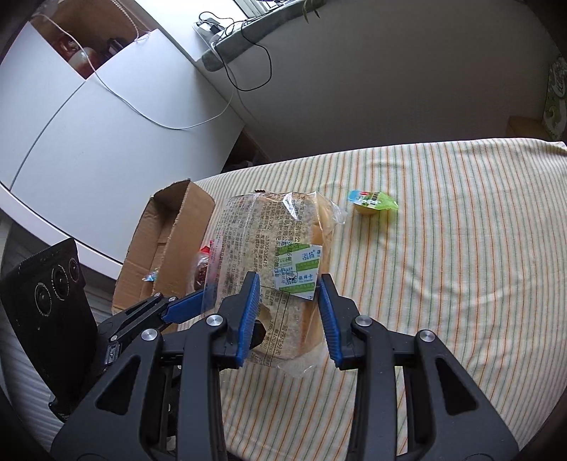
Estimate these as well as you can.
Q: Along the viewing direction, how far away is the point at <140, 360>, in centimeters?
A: 5.2 cm.
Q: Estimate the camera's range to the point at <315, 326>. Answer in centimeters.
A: 12.7 cm.
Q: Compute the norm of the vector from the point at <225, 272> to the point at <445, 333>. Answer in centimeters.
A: 18.0 cm.
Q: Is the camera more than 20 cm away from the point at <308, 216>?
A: No.
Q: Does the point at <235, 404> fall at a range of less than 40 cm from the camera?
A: Yes.
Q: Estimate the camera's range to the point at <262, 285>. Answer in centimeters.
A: 12.0 cm.
